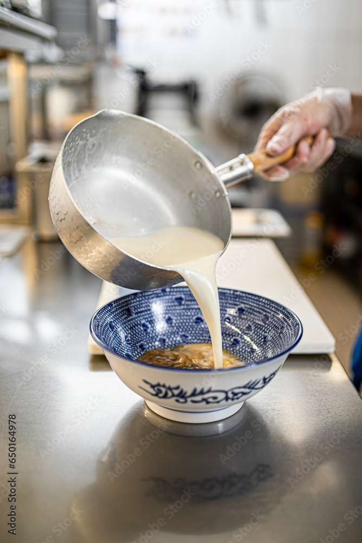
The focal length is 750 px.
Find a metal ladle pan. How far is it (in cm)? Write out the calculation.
Location: (138, 192)
Edges: (51, 207), (292, 155)
Span in the image = sqrt((292 - 51)^2 + (207 - 155)^2) = 247 px
Physical span: about 26.2 cm
Distance from the camera = focal length * physical span / span in the image = 750 * 26.2 / 247 = 79.6 cm
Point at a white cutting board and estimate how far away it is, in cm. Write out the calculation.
Location: (257, 279)
Edges: (105, 281), (307, 296)
Span in the image = sqrt((307 - 105)^2 + (296 - 281)^2) = 203 px
Physical span: about 26.4 cm
Distance from the camera = focal length * physical span / span in the image = 750 * 26.4 / 203 = 97.5 cm
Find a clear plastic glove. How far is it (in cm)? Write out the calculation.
Location: (303, 126)
Edges: (262, 175), (348, 91)
Span in the image = sqrt((348 - 262)^2 + (175 - 91)^2) = 120 px
Physical span: about 15.6 cm
Distance from the camera = focal length * physical span / span in the image = 750 * 15.6 / 120 = 97.5 cm
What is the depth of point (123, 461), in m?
0.627
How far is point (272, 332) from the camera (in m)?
0.731
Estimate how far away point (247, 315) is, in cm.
76.6
